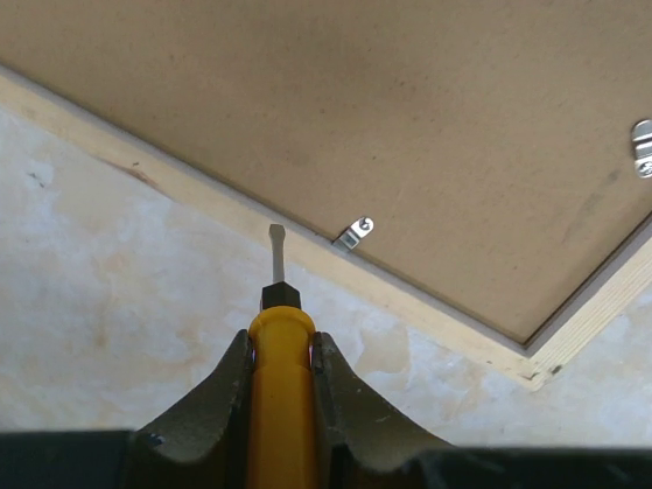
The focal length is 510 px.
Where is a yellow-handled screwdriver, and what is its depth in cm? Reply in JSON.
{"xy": [284, 487], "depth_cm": 9.3}
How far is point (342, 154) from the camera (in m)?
0.22
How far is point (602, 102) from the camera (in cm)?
18.6
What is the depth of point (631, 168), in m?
0.20
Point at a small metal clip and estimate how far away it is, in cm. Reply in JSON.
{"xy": [363, 226], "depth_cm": 23.1}
